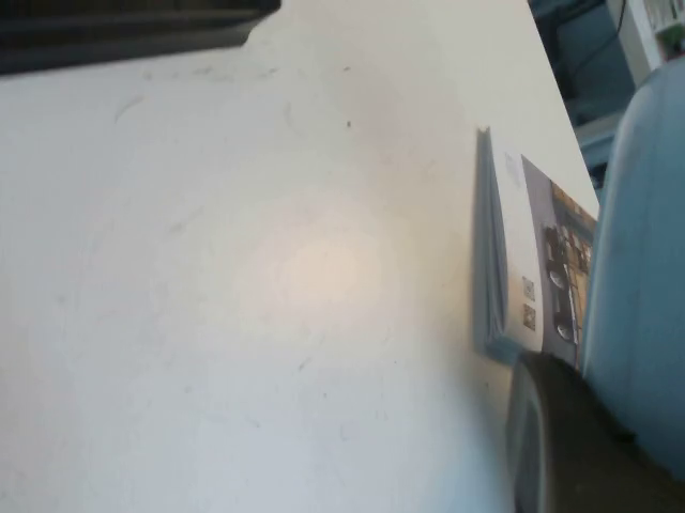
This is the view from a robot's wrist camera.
The distance from the camera to pixel <20, 213> comes out to 27.9 cm.
Pixel <588, 488> lies at roughly 6.9 cm from the camera.
Straight-line distance, pixel <23, 190> to pixel <588, 488>: 27.4 cm.
